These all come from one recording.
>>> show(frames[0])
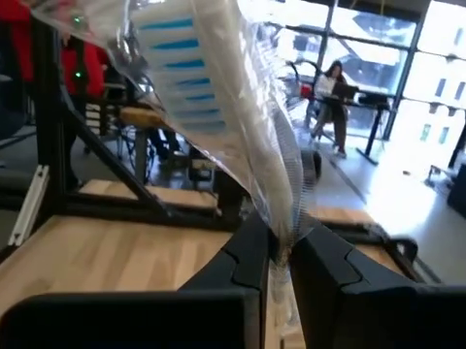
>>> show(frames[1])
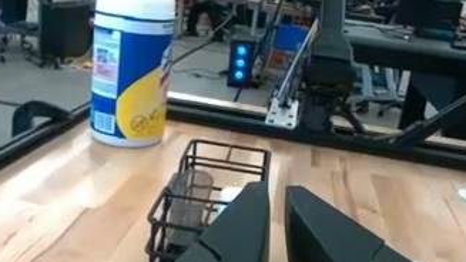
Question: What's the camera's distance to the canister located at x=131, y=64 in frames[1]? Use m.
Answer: Depth: 0.51 meters.

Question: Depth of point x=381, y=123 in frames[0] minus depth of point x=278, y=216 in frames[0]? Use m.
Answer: Around 4.39 meters deeper.

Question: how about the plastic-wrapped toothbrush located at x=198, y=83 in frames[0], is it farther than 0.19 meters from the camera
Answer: no

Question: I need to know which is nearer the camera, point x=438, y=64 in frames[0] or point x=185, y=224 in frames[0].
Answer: Point x=185, y=224 in frames[0] is the nearer one.

